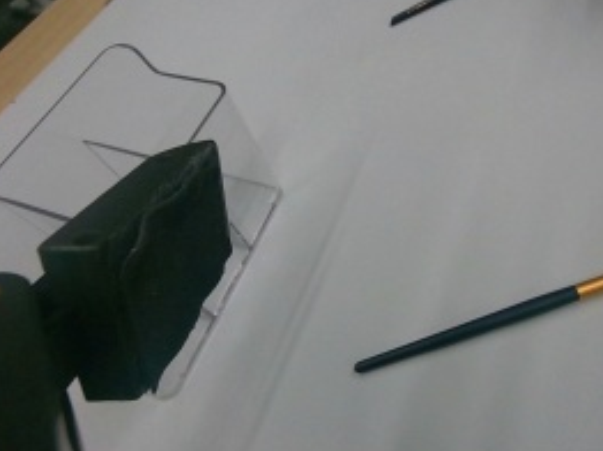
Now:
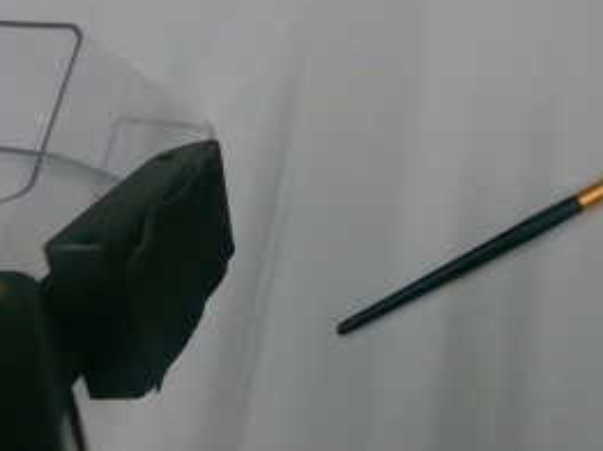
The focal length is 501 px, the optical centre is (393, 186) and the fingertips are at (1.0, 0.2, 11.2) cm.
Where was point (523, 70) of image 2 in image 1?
[541, 180]
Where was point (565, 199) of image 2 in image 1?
[564, 287]
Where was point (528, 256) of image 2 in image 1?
[526, 331]
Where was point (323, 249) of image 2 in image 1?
[354, 298]
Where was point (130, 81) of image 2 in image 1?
[237, 136]
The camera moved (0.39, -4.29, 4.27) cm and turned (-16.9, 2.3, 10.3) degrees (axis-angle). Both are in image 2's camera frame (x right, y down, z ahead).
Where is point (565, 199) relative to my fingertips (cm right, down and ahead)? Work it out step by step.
In image 1: (564, 287)
Lens distortion: small
Corrected for the turn = (564, 287) rotated by (16.9, -2.3, -10.3) degrees = (543, 108)
Disparity in y = 108 - 199 = -91 px
Pixels from centre = 108 - 186 = -78 px
Depth = (focal length * move down - pixels from centre * move ahead) / disparity = (501 * (-4.29) - (-78) * 4.27) / (-91) = (-2149.29 - (-333.06)) / (-91) = -1816.23 / (-91) = 20.0 cm
Right of the camera = (x - centre x) * depth / focal length = (565 - 393) * 20.0 / 501 = 6.9 cm
Down from the camera = (y - centre y) * depth / focal length = (199 - 186) * 20.0 / 501 = 0.5 cm
From the fingertips = (right, down, depth) - fingertips = (6.9, 0.5, 20.0) - (1.0, 0.2, 11.2) = (5.9, 0.3, 8.8) cm
Would closing now pinch that exact spot? no
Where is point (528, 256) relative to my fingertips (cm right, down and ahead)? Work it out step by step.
In image 1: (526, 331)
Lens distortion: small
Corrected for the turn = (526, 331) rotated by (16.9, -2.3, -10.3) degrees = (510, 157)
Disparity in y = 157 - 256 = -99 px
Pixels from centre = 157 - 186 = -29 px
Depth = (focal length * move down - pixels from centre * move ahead) / disparity = (501 * (-4.29) - (-29) * 4.27) / (-99) = (-2149.29 - (-123.83)) / (-99) = -2025.46 / (-99) = 20.5 cm
Right of the camera = (x - centre x) * depth / focal length = (528 - 393) * 20.5 / 501 = 5.5 cm
Down from the camera = (y - centre y) * depth / focal length = (256 - 186) * 20.5 / 501 = 2.9 cm
From the fingertips = (right, down, depth) - fingertips = (5.5, 2.9, 20.5) - (1.0, 0.2, 11.2) = (4.5, 2.7, 9.3) cm
Would closing now pinch that exact spot? no
